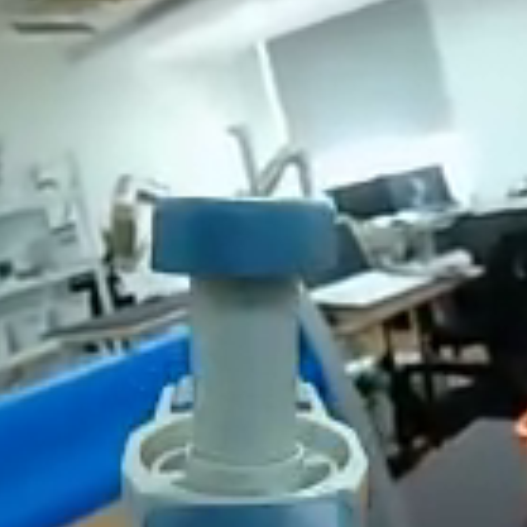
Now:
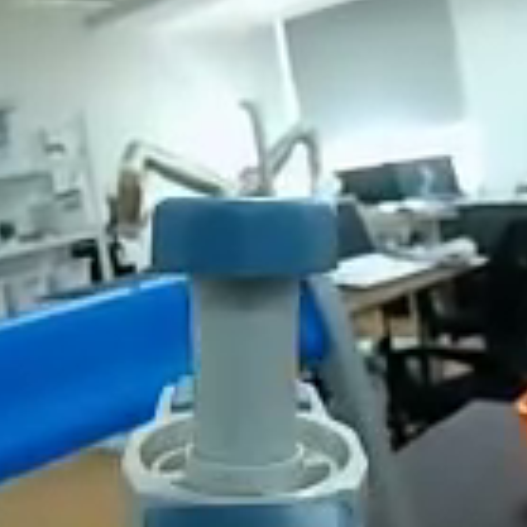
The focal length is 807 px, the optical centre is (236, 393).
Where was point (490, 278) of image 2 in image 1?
[488, 288]
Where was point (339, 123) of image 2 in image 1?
[327, 141]
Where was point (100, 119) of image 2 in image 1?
[90, 152]
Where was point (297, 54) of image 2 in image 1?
[281, 75]
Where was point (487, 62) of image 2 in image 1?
[470, 69]
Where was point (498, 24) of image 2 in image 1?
[478, 30]
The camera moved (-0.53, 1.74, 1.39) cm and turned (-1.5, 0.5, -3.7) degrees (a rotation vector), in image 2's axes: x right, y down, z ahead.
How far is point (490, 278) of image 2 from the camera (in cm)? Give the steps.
Same point in image 1: (488, 288)
Lens distortion: too large to triangulate
Depth by eye: about 231.6 cm
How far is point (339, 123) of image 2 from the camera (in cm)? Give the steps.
Same point in image 1: (327, 141)
Lens distortion: too large to triangulate
Depth by eye: about 629.5 cm
